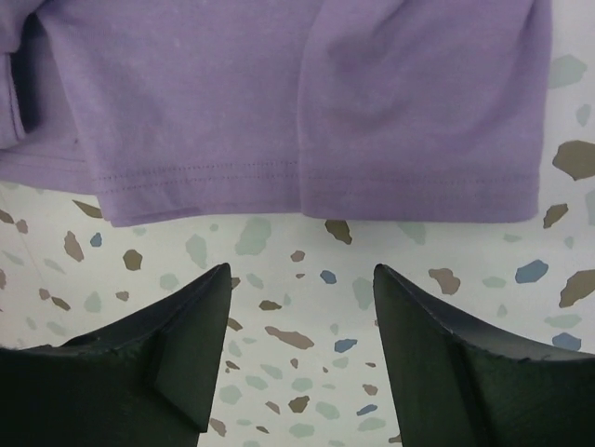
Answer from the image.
Question: If I drew a straight line from the spot at (390, 405) to the spot at (310, 169), how long would it be, in cm?
Answer: 16.6

Question: Which is closer to where the photo was taken from, the spot at (442, 222) or the spot at (37, 328)?
Answer: spot at (442, 222)

Question: The spot at (390, 405) nearer to the lens than the spot at (395, 268)?
Answer: Nope.

Question: Checking: how far is the spot at (310, 169) from my camera right now, in cm?
Answer: 17.6

Question: Please report the distance between the lens and the spot at (484, 275). Measure in cm.
Answer: 18.6

Question: From where this photo was taken, how far away is the spot at (465, 246), in cm?
Answer: 18.1

